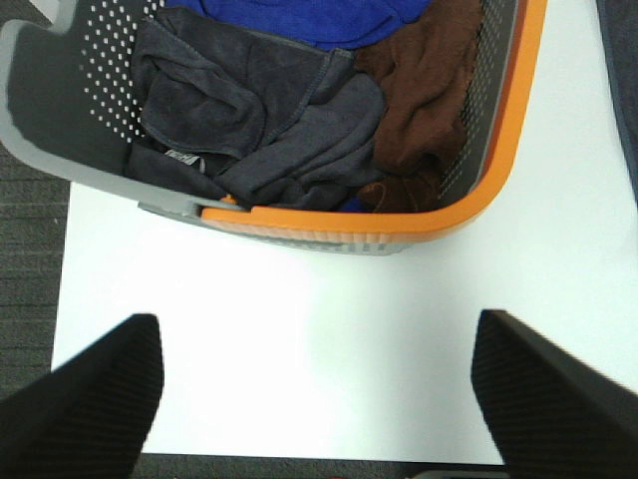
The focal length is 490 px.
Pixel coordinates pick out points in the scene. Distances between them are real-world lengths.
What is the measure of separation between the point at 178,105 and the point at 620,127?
36.1cm

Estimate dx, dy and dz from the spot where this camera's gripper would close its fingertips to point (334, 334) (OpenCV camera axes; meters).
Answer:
(0.014, 0.063, 0.277)

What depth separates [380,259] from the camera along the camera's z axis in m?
0.408

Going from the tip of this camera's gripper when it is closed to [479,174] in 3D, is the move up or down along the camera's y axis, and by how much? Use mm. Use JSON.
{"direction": "up", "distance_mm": 53}

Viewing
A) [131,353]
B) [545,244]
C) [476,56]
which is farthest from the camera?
[545,244]

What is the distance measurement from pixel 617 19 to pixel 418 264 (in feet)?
0.918

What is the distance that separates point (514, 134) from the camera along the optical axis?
0.226 meters

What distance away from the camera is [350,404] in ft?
1.265

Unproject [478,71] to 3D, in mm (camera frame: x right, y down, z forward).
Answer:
(110, -100, 338)

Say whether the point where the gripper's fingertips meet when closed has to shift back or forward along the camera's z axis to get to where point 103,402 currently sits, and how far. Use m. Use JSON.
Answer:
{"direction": "back", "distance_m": 0.031}

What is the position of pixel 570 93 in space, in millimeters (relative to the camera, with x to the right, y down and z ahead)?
(218, -107, 427)

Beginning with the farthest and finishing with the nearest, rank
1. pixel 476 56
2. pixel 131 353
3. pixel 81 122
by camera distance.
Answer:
pixel 476 56 > pixel 81 122 > pixel 131 353

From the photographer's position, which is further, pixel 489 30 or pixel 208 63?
pixel 208 63

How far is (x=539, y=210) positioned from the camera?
408 millimetres

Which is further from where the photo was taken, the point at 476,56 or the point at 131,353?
the point at 476,56

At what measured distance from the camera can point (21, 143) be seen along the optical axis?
0.243m

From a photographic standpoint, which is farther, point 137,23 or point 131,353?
point 137,23

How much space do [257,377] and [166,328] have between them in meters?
0.086

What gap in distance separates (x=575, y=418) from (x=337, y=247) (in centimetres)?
29.3

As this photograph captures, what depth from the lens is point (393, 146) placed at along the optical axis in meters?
0.337

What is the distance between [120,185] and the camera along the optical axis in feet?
0.771

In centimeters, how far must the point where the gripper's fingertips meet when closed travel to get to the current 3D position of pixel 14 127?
20.8

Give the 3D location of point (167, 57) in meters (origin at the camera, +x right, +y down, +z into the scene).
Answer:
(-0.110, -0.118, 0.366)

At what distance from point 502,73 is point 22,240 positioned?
1245mm

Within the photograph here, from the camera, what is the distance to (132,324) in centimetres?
10.8

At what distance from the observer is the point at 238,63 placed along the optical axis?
393 millimetres

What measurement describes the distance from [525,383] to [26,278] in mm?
1309
